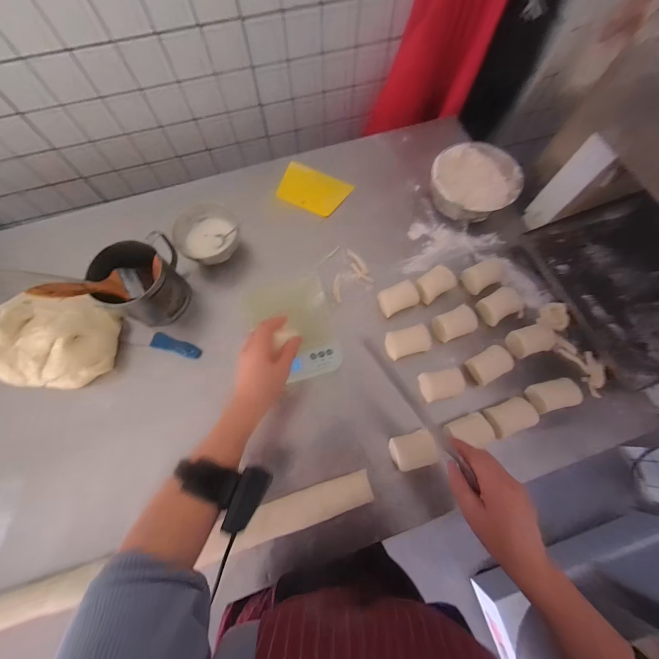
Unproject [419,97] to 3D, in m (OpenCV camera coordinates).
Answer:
(0.266, -0.687, 0.857)

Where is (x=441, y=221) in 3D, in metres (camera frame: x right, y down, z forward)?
(0.249, -0.241, 0.645)

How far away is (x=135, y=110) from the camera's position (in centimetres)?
82.5

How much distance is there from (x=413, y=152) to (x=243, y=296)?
20.80 inches

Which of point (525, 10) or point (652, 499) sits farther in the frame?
point (652, 499)

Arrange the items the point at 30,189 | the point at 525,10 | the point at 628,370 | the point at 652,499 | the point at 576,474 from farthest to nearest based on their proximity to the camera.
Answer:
the point at 576,474, the point at 652,499, the point at 30,189, the point at 525,10, the point at 628,370

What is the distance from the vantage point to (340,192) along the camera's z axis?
2.177 ft

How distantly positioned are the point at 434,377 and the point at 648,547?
5.090 ft

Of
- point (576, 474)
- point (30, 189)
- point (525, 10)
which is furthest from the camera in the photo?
point (576, 474)

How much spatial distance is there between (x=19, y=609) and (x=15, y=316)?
43.6cm

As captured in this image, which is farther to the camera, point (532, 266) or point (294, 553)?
point (532, 266)

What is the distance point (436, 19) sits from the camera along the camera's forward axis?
0.736 metres

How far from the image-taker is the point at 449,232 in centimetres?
62.7

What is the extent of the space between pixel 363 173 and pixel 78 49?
0.717 m

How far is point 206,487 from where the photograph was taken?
0.318 metres

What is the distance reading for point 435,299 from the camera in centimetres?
57.5

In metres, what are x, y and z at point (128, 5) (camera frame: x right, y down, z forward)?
(-0.433, -0.700, 0.625)

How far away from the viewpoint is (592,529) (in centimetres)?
134.3

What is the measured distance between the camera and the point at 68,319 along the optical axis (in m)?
0.500

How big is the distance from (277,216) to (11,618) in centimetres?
77.9

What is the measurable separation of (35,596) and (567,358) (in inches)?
36.57

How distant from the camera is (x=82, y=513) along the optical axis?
0.468 metres

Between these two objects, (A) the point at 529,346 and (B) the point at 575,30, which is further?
(B) the point at 575,30
